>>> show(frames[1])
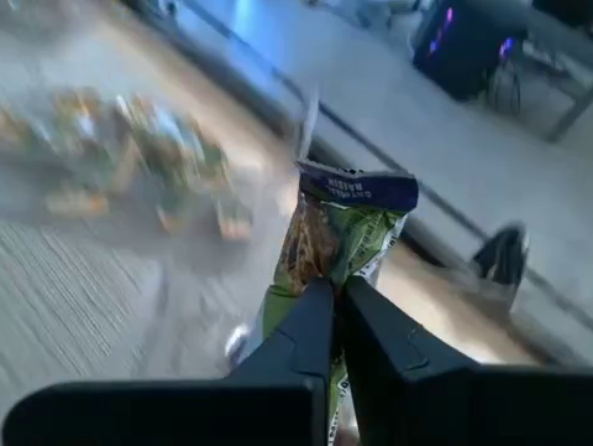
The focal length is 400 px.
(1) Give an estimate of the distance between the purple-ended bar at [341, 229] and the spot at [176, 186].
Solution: 0.22 metres.
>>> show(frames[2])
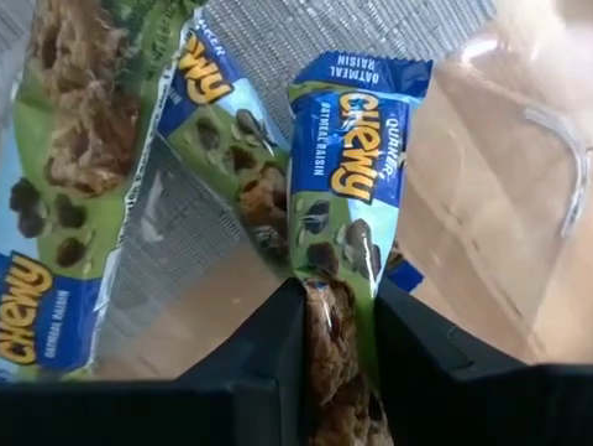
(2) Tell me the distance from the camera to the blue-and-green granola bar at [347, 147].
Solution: 0.10 metres.
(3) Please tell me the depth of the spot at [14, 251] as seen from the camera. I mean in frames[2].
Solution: 0.11 metres.
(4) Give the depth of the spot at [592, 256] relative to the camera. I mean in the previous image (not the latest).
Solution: 2.03 metres.
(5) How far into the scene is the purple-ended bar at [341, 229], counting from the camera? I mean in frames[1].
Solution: 0.11 metres.
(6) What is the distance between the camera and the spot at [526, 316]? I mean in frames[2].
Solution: 0.18 metres.
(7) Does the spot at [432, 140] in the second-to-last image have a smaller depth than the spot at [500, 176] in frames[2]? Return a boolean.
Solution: False
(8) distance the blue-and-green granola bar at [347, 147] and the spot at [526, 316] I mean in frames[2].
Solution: 0.13 metres.
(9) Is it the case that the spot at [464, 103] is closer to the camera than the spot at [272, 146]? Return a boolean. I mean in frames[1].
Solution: False
